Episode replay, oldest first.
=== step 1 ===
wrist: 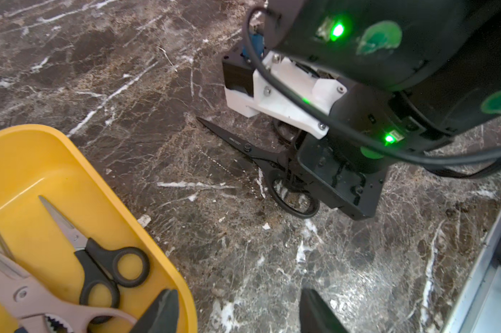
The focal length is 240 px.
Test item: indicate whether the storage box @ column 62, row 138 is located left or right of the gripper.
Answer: left
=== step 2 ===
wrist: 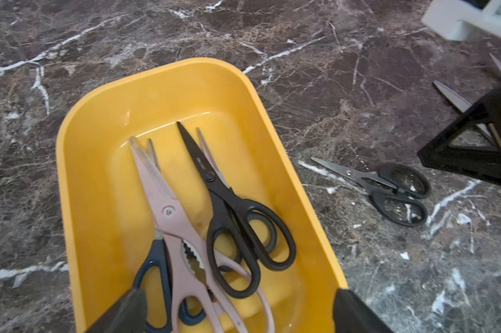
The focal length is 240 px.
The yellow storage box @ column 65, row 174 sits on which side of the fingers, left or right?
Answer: left
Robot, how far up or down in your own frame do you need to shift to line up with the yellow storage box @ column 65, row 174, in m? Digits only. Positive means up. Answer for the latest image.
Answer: +0.003
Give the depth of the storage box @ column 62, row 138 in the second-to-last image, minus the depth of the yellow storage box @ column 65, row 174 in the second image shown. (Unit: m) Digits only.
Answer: 0.035
